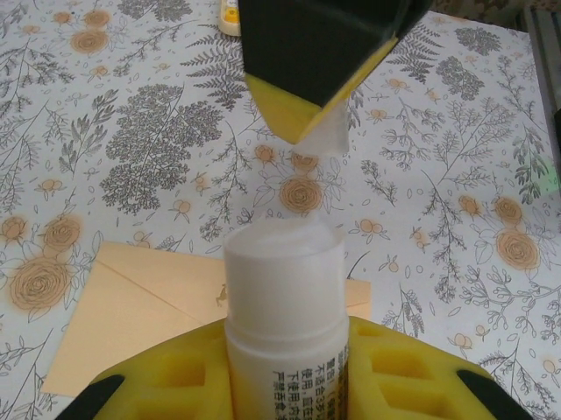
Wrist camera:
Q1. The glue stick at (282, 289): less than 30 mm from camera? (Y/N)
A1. N

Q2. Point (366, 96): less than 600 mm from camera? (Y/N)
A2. Y

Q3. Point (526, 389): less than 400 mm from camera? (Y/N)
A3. Y

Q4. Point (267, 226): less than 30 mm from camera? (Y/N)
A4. N

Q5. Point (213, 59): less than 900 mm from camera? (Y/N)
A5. Y

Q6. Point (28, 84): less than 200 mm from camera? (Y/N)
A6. N

